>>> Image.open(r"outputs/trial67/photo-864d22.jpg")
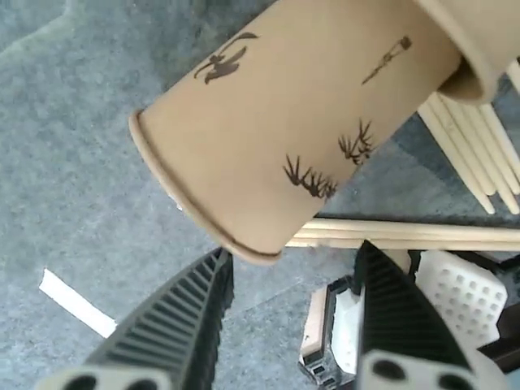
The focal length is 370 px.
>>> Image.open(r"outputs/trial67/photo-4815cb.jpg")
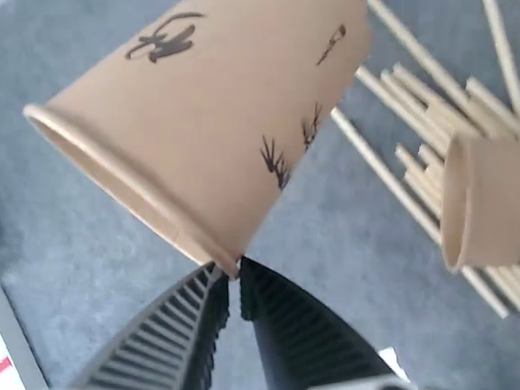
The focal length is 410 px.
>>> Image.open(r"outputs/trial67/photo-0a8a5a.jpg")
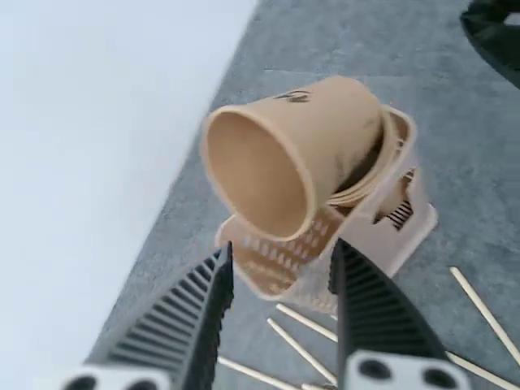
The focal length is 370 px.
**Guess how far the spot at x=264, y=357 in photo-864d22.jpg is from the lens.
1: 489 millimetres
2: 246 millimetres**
2: 246 millimetres

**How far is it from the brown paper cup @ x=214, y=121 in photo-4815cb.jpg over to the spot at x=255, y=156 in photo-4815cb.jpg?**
15 millimetres

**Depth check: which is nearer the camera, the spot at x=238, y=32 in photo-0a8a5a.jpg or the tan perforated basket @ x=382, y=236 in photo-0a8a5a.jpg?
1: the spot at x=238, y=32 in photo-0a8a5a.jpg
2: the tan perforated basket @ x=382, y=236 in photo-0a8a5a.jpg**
2: the tan perforated basket @ x=382, y=236 in photo-0a8a5a.jpg

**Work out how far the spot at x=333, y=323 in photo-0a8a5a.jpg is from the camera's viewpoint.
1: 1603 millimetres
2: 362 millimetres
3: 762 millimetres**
2: 362 millimetres

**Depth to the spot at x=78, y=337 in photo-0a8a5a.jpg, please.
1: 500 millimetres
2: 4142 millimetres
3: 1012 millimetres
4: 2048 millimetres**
1: 500 millimetres

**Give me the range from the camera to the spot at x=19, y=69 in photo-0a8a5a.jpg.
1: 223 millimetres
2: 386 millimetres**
2: 386 millimetres

